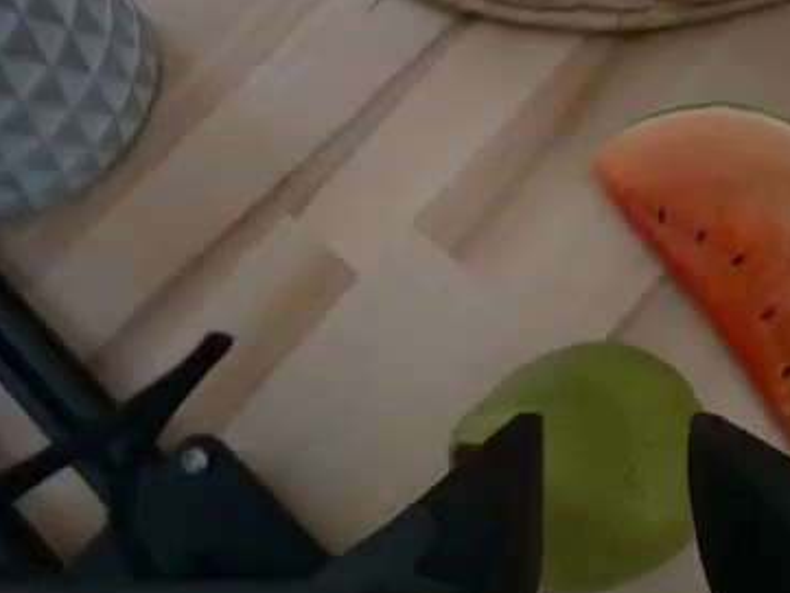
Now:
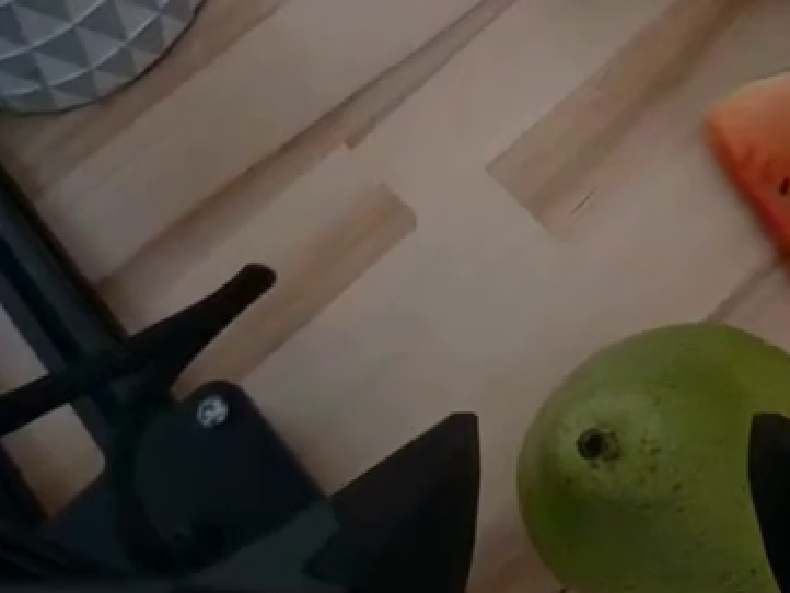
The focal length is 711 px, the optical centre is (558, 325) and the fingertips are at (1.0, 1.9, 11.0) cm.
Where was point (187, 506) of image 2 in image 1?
[185, 547]
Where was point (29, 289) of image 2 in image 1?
[28, 373]
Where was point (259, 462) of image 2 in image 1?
[242, 502]
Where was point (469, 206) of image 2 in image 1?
[401, 259]
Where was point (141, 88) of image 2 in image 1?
[106, 184]
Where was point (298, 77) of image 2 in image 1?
[245, 159]
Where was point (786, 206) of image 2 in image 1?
[666, 231]
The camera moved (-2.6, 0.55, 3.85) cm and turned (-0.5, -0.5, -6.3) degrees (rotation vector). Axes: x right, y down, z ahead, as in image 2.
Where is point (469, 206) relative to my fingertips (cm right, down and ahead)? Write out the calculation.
Same point in image 1: (401, 259)
Lens distortion: small
With the camera's turn undone = (401, 259) rotated by (0.5, 0.5, 6.3) degrees = (416, 236)
Shift in x = 416 - 469 = -53 px
Pixels from centre = 416 - 558 = -142 px
Depth = (focal length * move right - pixels from centre * move ahead) / shift = (711 * (-2.6) - (-142) * 3.85) / (-53) = (-1848.6 - (-546.7)) / (-53) = -1301.9 / (-53) = 24.6 cm
Right of the camera = (x - centre x) * depth / focal length = (469 - 558) * 24.6 / 711 = -3.1 cm
Down from the camera = (y - centre y) * depth / focal length = (206 - 325) * 24.6 / 711 = -4.1 cm
From the fingertips = (right, down, depth) - fingertips = (-3.1, -4.1, 24.6) - (1.0, 1.9, 11.0) = (-4.1, -6.0, 13.6) cm
Between the fingers? no
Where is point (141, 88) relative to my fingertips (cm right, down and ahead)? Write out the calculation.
Same point in image 1: (106, 184)
Lens distortion: small
With the camera's turn undone = (106, 184) rotated by (0.5, 0.5, 6.3) degrees = (132, 130)
Shift in y = 130 - 88 = 42 px
Pixels from centre = 130 - 325 = -195 px
Depth = (focal length * move down - pixels from centre * move ahead) / shift = (711 * 0.55 - (-195) * 3.85) / 42 = (391.05 - (-750.75)) / 42 = 1141.8 / 42 = 27.2 cm
Right of the camera: about -16.2 cm
Down from the camera: about -9.2 cm
From the fingertips = (right, down, depth) - fingertips = (-16.2, -9.2, 27.2) - (1.0, 1.9, 11.0) = (-17.2, -11.1, 16.2) cm
Between the fingers? no
